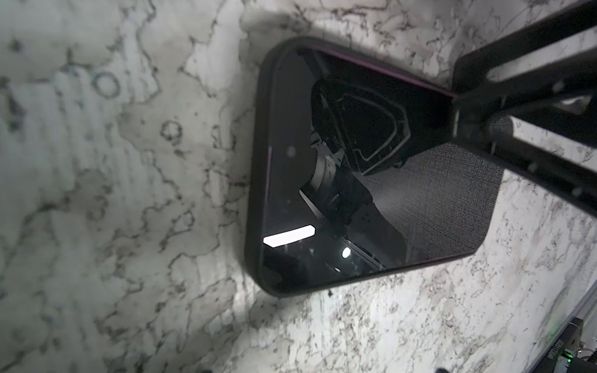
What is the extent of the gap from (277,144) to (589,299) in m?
0.583

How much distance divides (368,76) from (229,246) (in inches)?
2.84

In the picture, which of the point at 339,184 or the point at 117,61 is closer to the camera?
the point at 117,61

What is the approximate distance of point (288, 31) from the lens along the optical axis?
0.099 metres

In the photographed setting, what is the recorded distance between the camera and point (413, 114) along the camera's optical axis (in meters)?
0.123

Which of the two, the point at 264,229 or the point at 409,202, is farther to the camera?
the point at 409,202

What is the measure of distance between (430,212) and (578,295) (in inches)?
16.46

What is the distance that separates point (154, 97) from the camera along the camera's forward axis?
0.080 m

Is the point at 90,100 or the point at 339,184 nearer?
the point at 90,100

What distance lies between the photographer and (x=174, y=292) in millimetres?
86

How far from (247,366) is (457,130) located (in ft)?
0.365

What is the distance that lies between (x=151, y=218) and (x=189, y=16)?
0.050 meters

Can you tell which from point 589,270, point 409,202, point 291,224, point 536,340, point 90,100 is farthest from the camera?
point 589,270

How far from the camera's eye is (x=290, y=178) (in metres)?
0.095

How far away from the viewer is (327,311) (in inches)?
4.71

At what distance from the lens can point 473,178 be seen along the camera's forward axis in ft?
0.528

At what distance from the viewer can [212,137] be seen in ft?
0.291

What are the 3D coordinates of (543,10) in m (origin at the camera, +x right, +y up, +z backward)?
(0.165, 0.111, -0.202)

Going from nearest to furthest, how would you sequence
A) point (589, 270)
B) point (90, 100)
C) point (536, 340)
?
point (90, 100) → point (536, 340) → point (589, 270)

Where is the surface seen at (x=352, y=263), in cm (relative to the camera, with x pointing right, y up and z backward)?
(2.1, -2.9, -11.5)

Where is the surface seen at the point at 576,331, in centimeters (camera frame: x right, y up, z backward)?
(36.3, -17.6, -35.2)

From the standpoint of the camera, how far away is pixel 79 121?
72mm

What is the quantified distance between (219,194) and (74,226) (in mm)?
35
